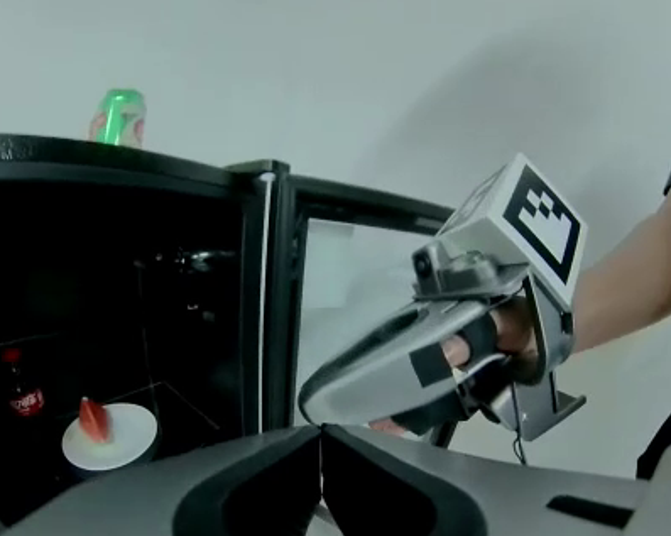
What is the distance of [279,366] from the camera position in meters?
0.295

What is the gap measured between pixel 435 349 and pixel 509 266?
0.190ft

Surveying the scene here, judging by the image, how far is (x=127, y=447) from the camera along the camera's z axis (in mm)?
251

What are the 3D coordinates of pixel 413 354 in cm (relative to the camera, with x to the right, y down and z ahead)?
(3.7, 4.0, 11.3)

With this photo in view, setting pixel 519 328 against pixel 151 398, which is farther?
pixel 151 398

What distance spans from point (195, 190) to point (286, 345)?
0.661 ft

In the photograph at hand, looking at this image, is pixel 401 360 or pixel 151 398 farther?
pixel 151 398

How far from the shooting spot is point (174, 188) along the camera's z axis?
0.212m

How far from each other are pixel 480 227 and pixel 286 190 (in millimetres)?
197

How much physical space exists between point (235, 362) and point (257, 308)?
96 millimetres

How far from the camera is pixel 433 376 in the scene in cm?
11.2

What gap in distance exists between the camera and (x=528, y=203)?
0.383 ft

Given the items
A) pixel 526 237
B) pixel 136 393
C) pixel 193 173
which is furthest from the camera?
pixel 136 393

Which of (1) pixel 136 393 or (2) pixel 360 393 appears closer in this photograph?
(2) pixel 360 393

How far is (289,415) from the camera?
0.321m

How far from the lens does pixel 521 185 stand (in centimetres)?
12.0

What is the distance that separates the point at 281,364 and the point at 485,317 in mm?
245

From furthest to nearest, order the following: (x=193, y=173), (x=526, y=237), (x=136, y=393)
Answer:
(x=136, y=393)
(x=193, y=173)
(x=526, y=237)

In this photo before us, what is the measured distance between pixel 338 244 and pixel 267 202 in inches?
4.39

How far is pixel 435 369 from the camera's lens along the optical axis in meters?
0.112

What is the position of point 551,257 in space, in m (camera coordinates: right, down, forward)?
(0.109, -0.007, 0.108)

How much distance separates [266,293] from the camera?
27.6 centimetres

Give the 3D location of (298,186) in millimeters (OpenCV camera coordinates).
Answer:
(-39, -87, 268)
